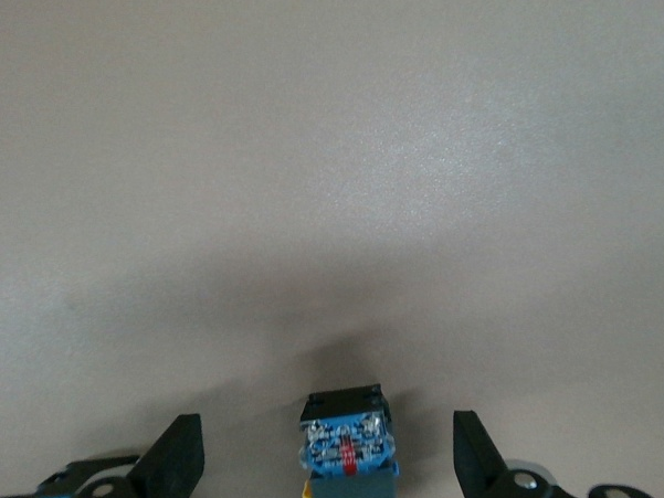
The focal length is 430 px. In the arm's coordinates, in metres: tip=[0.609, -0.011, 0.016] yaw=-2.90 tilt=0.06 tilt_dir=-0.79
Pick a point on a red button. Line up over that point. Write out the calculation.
Red button: pixel (346, 455)
Going straight down, the gripper lands at: (328, 418)
Offset right in the picture ≈ 0.007 m
Offset up in the picture ≈ -0.013 m
Picture right, in the arm's axes = (cos(yaw), sin(yaw)) = (cos(-2.90), sin(-2.90)) = (-0.971, -0.239)
Picture up, in the arm's axes = (-sin(yaw), cos(yaw)) = (0.239, -0.971)
Move = offset right × picture right + offset up × picture up = 0.007 × (-0.971, -0.239) + (-0.013) × (0.239, -0.971) = (-0.010, 0.011) m
Goal = tip + move = (0.609, -0.011) + (-0.010, 0.011) = (0.599, 0.000) m
Distance to move = √((-0.010)² + 0.011²) = 0.015 m
Already lined up (within 0.02 m)? 0.015 < 0.02, so yes
